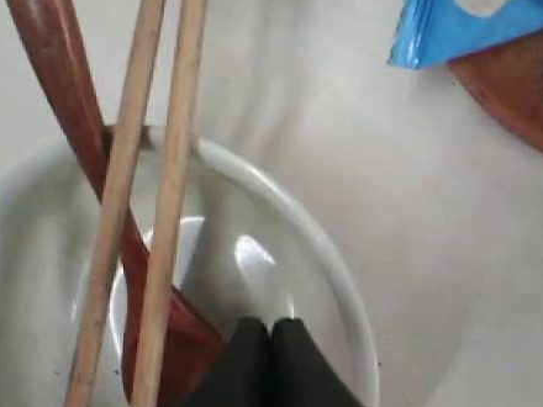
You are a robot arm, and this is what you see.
The depth of the spot at pixel [468, 304] minus the depth of the bowl located at [343, 291] comes out to 4.4 cm.
The depth of the spot at pixel [258, 259] minus the depth of the spot at pixel [373, 376] comes out to 5.6 cm.
The depth of the spot at pixel [322, 88] minus the depth of the chopsticks located at [170, 160] comes out to 4.5 cm.
The depth of the spot at pixel [412, 334] minus the depth of the spot at pixel [217, 156] comes out to 4.4 cm.
Looking through the camera, the spot at pixel [84, 376] is about 15.5 cm away.
